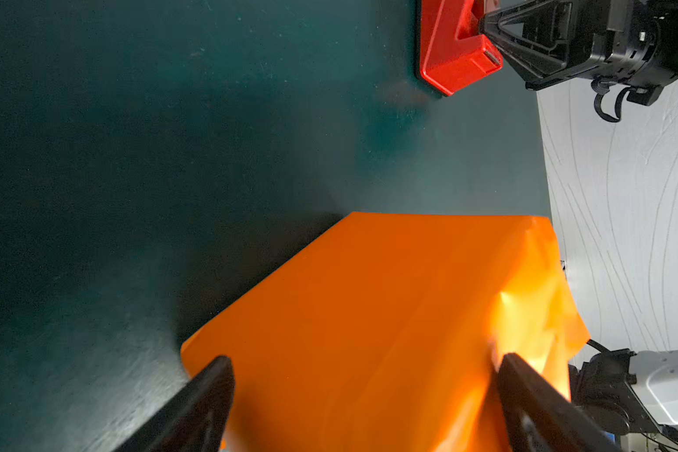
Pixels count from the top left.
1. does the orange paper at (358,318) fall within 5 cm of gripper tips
Yes
